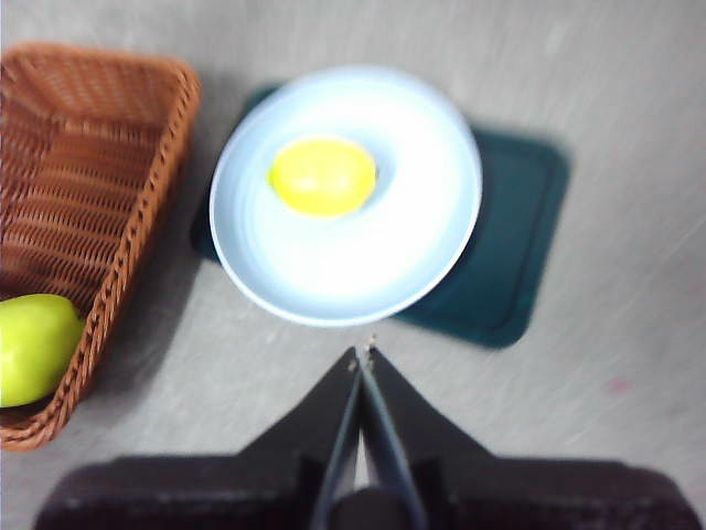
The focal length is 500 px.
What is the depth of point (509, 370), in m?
0.334
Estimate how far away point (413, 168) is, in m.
0.374
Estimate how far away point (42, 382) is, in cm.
32.4
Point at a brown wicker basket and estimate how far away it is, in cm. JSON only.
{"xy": [96, 122], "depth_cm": 43.3}
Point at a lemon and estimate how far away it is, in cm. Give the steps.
Location: (322, 176)
Opposite edges: (268, 176), (375, 176)
Apparent span = 375 − 268 = 107 px
True span ≈ 7.4 cm
Depth = focal length × true span ÷ apparent span = 500 × 7.4 ÷ 107 = 34.6 cm
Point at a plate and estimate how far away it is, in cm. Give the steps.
Location: (349, 269)
Opposite edges: (210, 196), (480, 196)
Apparent span = 480 − 210 = 270 px
True span ≈ 19.5 cm
Depth = focal length × true span ÷ apparent span = 500 × 19.5 ÷ 270 = 36.1 cm
